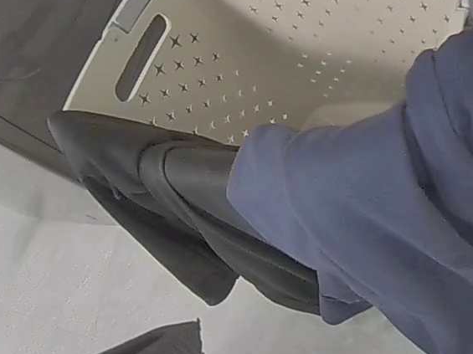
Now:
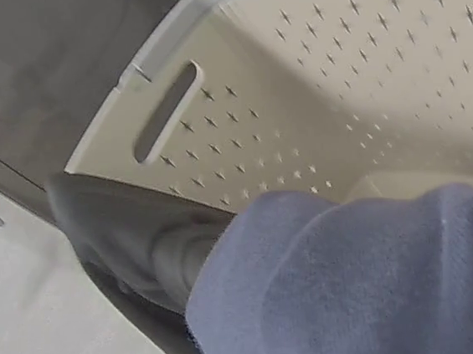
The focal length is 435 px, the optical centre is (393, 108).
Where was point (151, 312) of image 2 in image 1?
[141, 217]
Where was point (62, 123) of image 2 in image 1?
[42, 82]
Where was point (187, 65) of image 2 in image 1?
[157, 18]
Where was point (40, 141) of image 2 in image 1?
[24, 98]
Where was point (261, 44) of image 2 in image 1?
out of view
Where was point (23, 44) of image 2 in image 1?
[9, 11]
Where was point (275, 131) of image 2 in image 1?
[235, 71]
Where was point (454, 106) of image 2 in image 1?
[384, 41]
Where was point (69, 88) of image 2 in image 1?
[52, 47]
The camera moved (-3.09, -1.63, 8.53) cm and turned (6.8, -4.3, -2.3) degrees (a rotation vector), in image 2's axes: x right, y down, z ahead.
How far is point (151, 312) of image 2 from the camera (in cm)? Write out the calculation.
Match in image 1: (141, 217)
Lens distortion: too large to triangulate
Depth by eye ~ 26.8 cm
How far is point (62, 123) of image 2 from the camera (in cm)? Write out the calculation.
Match in image 1: (42, 82)
Lens distortion: too large to triangulate
Depth by eye ~ 44.3 cm
